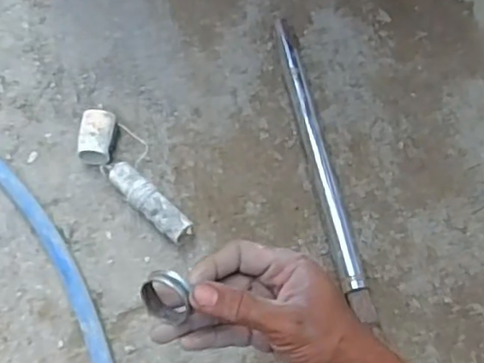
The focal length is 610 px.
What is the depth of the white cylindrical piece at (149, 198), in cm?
62.4
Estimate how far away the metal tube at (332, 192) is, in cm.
65.5
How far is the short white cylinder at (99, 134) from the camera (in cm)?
65.5
